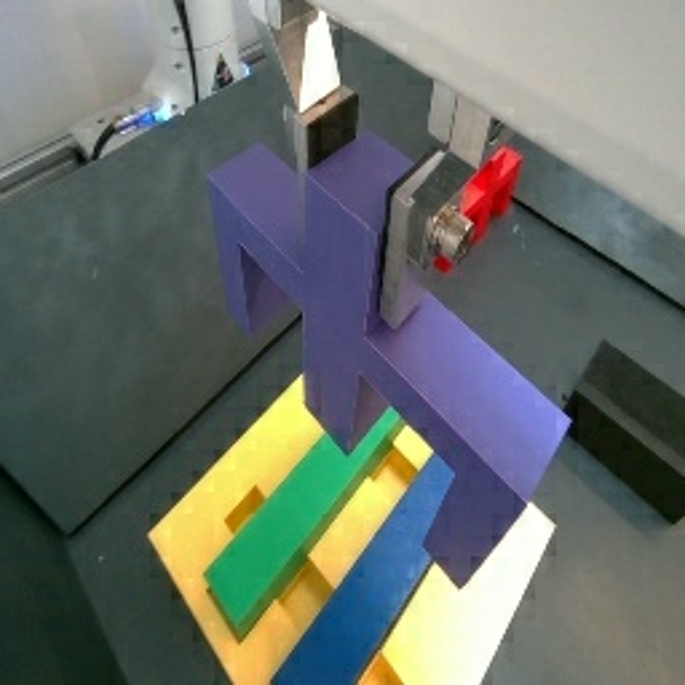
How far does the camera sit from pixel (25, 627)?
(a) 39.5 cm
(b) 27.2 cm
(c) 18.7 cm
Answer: b
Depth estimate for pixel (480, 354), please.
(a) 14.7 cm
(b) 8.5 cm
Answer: a
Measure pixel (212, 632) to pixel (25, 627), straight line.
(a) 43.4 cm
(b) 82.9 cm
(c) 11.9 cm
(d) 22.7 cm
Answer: c
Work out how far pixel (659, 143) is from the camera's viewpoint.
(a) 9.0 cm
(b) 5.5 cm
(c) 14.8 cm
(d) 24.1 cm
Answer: b
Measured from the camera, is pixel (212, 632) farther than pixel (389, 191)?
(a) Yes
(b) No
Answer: a
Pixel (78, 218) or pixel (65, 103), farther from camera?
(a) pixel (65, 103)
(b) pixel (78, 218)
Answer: a
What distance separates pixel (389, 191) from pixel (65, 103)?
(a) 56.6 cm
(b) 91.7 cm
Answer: b
